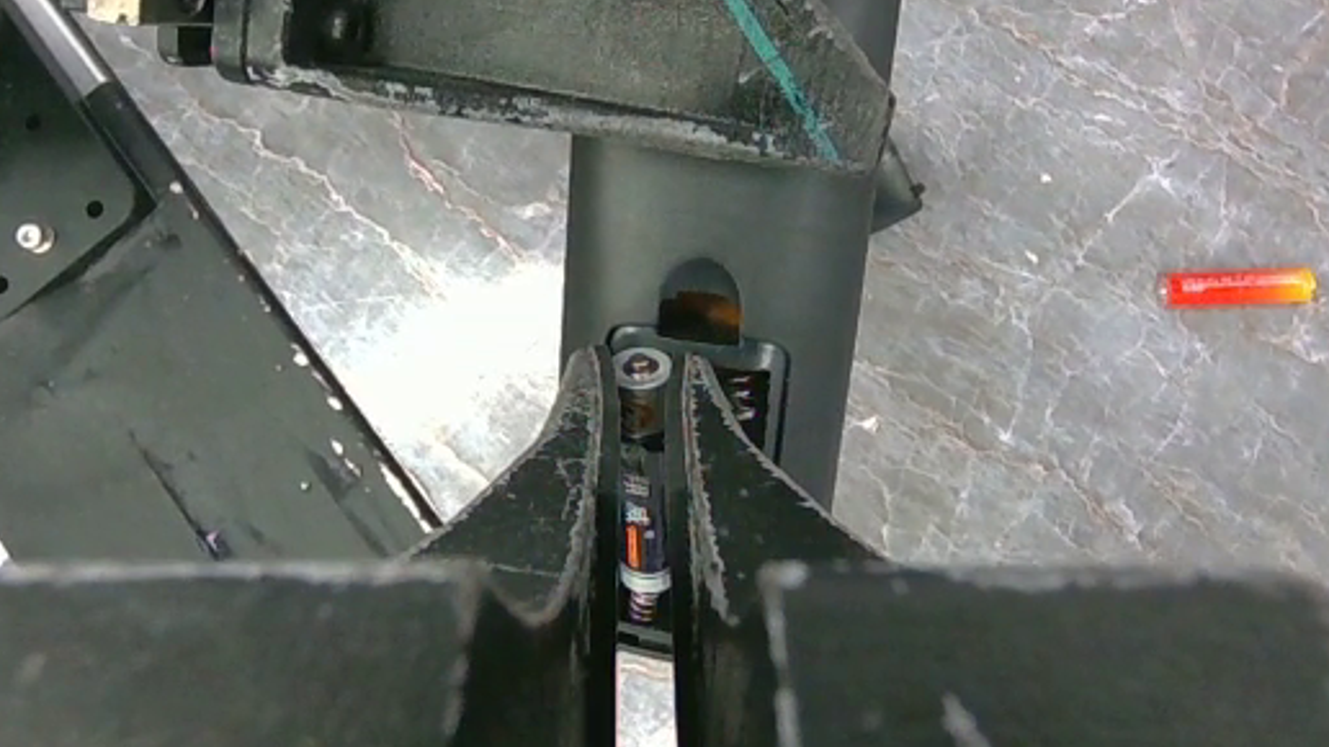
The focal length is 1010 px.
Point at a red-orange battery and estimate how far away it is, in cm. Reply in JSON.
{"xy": [1191, 289], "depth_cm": 30.2}
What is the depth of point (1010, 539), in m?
0.304
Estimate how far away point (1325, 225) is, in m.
0.311
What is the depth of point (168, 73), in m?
0.351
